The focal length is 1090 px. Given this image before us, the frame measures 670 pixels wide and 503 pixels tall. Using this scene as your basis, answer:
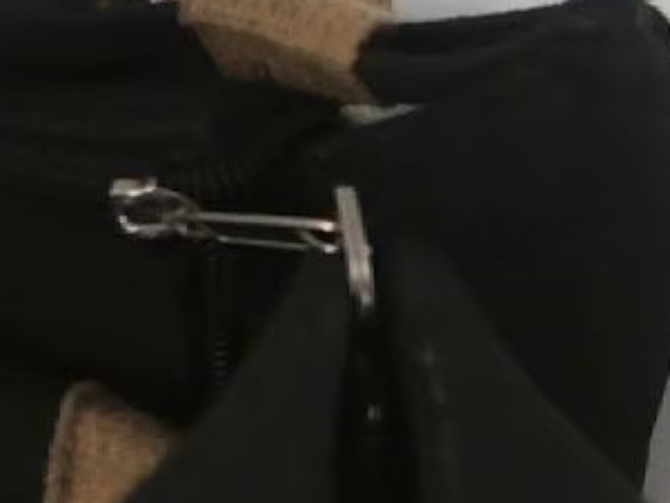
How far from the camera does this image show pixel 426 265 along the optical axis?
0.114m

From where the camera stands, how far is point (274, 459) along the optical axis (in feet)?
0.267

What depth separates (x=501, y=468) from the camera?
0.262ft

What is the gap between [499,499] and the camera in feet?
0.250

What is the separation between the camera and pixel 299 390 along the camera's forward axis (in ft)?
0.297
